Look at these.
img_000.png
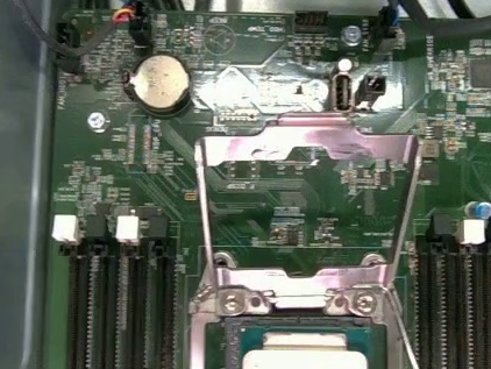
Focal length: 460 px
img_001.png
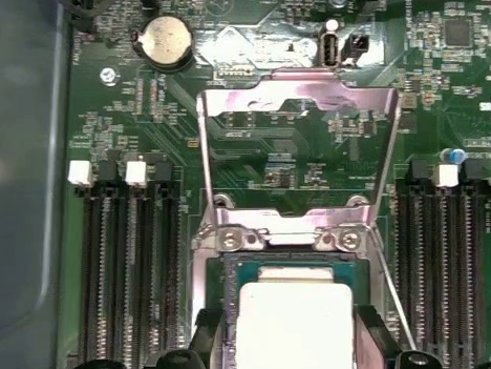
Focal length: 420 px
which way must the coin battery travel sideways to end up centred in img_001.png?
right
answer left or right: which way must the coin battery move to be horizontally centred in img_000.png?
right
